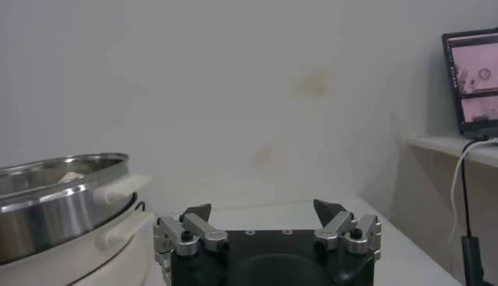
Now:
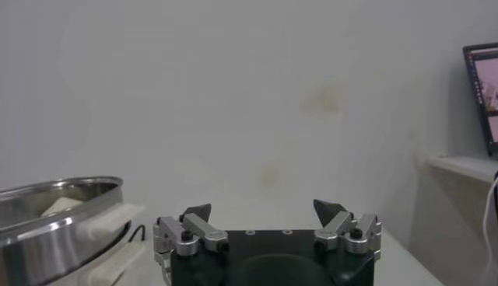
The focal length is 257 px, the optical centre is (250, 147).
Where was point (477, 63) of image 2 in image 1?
[453, 50]
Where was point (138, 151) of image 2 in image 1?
[135, 132]
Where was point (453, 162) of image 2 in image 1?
[429, 140]
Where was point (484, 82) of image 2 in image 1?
[459, 68]
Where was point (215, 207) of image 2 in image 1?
[210, 185]
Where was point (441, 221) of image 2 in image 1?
[418, 195]
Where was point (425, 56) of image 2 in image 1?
[407, 42]
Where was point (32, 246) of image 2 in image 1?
[51, 208]
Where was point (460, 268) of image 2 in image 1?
[433, 238]
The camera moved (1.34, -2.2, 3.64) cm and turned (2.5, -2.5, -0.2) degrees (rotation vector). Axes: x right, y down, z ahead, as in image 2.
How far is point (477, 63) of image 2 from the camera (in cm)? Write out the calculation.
In image 1: (453, 50)
Lens distortion: small
Without the rotation = (453, 50) rotated by (-2.5, 2.5, 0.2) degrees = (469, 60)
Shift in x = 469 - 477 = -8 px, too small to triangulate
Depth by eye ≈ 60.4 cm
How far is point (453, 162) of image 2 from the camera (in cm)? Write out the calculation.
In image 1: (429, 140)
Lens distortion: small
Without the rotation = (429, 140) rotated by (-2.5, 2.5, 0.2) degrees = (446, 152)
Shift in y = 152 - 162 = -10 px
Pixels from centre = 152 - 147 = 5 px
Depth = (focal length · move down - pixels from centre · move ahead) / shift = (257 · (-2.2) - 5 · 3.64) / (-10) = (-565.4 - 18.2) / (-10) = -583.6 / (-10) = 58.4 cm
